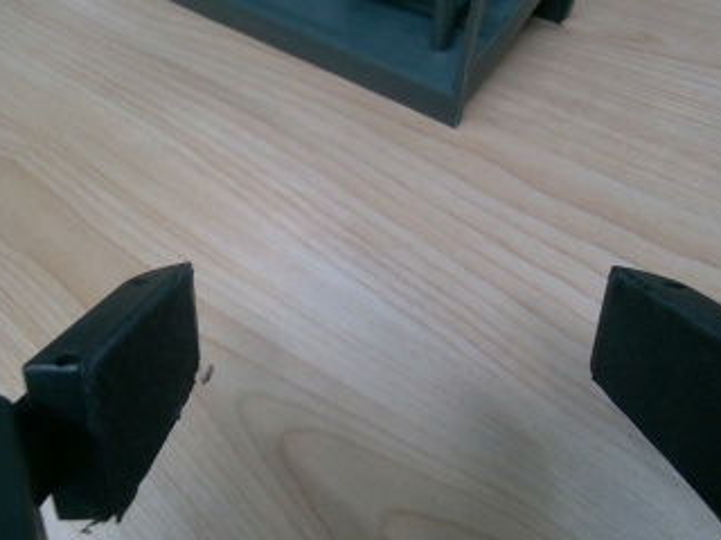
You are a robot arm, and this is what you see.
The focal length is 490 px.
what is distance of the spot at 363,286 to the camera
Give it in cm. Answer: 14.4
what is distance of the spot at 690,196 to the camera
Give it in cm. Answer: 16.2
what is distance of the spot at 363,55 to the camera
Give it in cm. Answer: 19.0
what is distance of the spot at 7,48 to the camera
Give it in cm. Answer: 23.0
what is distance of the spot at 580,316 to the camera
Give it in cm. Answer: 13.7
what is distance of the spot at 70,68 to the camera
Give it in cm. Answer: 21.8
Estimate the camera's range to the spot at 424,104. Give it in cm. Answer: 18.6
